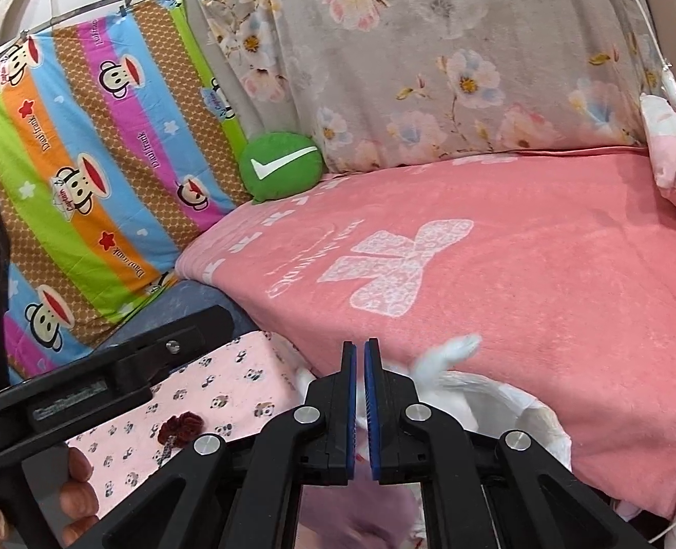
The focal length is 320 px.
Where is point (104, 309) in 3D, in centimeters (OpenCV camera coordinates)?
(-82.3, 12.1, 89.6)

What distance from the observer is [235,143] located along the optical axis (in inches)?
47.86

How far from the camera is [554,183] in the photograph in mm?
531

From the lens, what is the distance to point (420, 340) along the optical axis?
0.373 metres

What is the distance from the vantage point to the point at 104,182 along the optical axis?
2.718 ft

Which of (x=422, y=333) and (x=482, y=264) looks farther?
(x=482, y=264)

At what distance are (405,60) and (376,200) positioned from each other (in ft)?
1.391

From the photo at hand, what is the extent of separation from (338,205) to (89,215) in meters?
0.837

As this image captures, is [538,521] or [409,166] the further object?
[409,166]

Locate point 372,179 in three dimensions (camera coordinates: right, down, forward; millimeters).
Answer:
(109, -310, 1001)

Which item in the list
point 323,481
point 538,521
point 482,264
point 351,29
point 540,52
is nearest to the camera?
point 538,521

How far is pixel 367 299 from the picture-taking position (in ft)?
1.549

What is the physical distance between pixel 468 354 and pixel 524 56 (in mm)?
704

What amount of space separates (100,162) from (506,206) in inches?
46.27

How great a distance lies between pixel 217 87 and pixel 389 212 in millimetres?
961

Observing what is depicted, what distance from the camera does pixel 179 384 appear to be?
541 millimetres

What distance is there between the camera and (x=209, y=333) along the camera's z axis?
0.400 feet

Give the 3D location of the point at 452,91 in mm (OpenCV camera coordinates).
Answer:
(301, -499, 718)

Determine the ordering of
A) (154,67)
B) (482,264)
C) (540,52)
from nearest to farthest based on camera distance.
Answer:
1. (482,264)
2. (540,52)
3. (154,67)

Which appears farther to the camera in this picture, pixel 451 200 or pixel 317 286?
pixel 451 200

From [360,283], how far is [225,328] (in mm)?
394

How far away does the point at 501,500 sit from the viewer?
54 mm

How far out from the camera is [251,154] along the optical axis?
1.222 m
